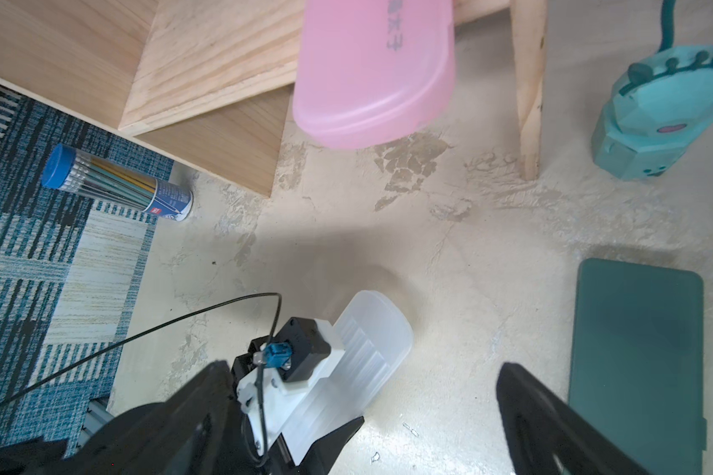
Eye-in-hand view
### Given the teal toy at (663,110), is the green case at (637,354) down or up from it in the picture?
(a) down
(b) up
a

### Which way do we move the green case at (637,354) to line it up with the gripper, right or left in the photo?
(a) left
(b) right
a

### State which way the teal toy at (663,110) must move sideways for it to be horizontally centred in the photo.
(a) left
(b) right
a

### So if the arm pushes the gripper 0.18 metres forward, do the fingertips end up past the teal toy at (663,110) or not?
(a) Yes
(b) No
a

